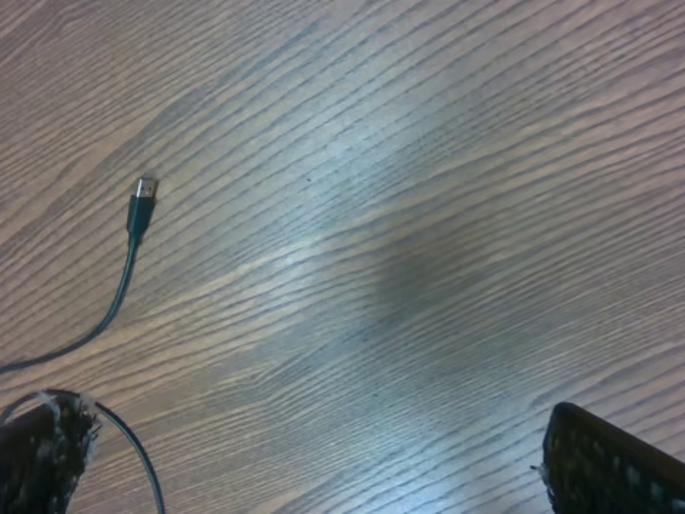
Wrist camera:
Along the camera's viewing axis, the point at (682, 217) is 29.5 centimeters out.
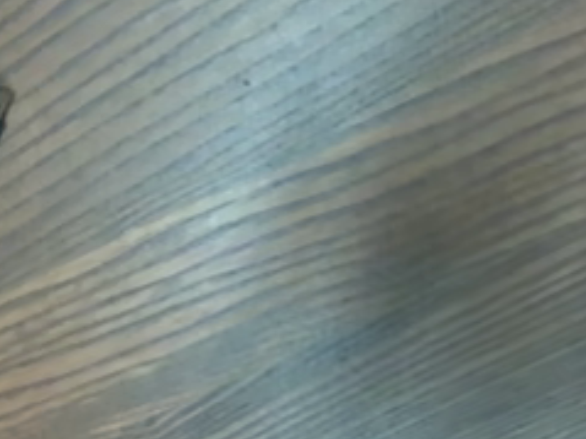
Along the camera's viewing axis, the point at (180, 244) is 31.8 centimeters out.
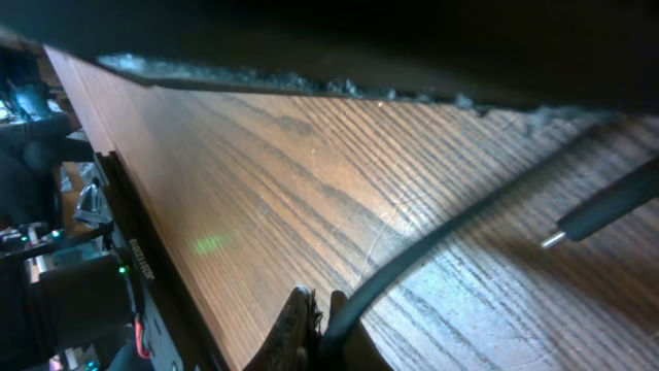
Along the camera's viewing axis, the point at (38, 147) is 153.5 centimeters out.
